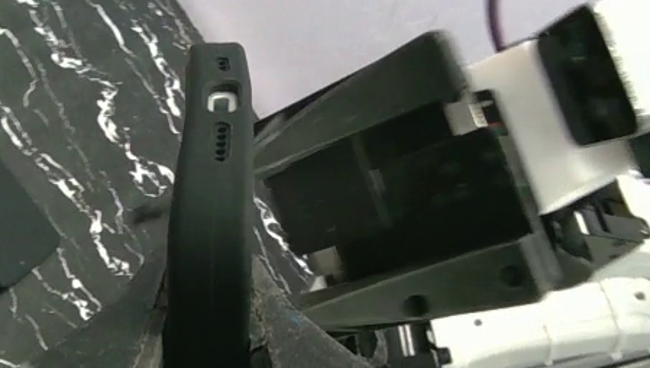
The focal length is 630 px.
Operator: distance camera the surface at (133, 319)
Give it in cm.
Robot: Depth: 9 centimeters.
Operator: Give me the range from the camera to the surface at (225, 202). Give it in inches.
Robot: Somewhere near 4 inches.
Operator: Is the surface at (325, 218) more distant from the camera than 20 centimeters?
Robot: Yes
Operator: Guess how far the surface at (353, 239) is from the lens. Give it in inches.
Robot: Around 10 inches.
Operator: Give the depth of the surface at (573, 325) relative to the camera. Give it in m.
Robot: 0.52 meters, roughly.
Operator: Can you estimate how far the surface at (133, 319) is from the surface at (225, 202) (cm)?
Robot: About 2 centimeters.
